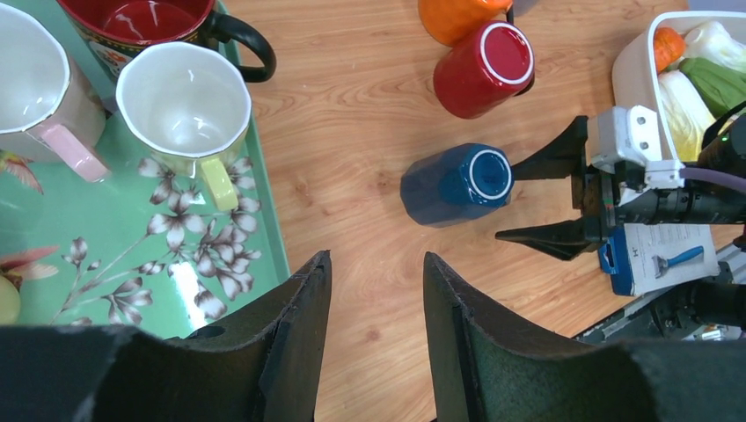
To fit around the red mug @ (483,74), the fingers should spread 3.2 inches.
Of the handle @ (78,156) and the red mug @ (483,74), the more distant from the viewpoint is the red mug.
distance from the green tray @ (110,272) to the red mug @ (483,74) is roughly 15.8 inches
